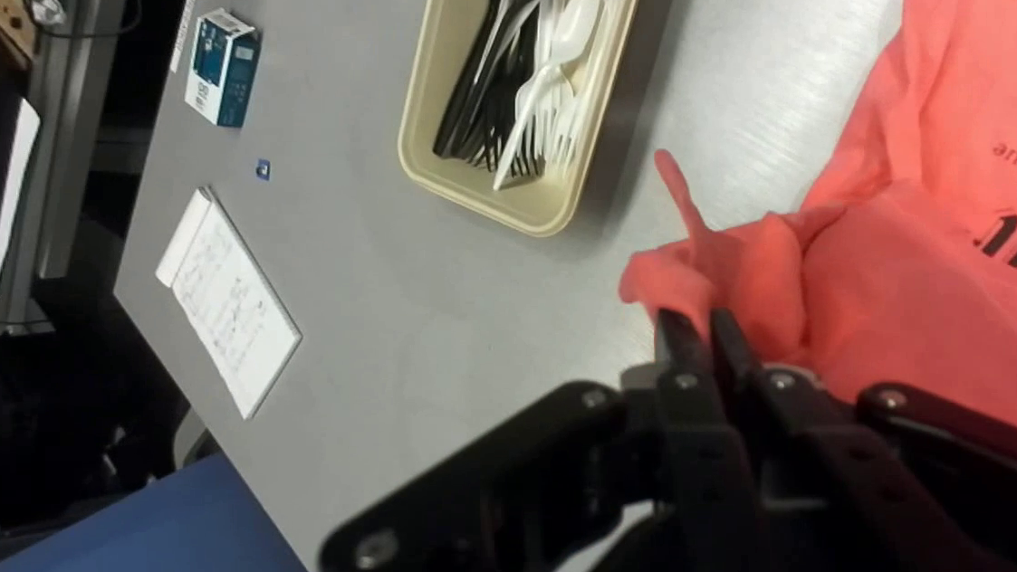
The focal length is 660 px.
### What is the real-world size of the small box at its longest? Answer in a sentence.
End to end, the small box spans about 10.3 centimeters.

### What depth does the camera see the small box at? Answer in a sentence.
The camera sees the small box at a depth of 61.5 centimeters.

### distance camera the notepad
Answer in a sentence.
The camera's distance to the notepad comes out to 68.1 centimeters.

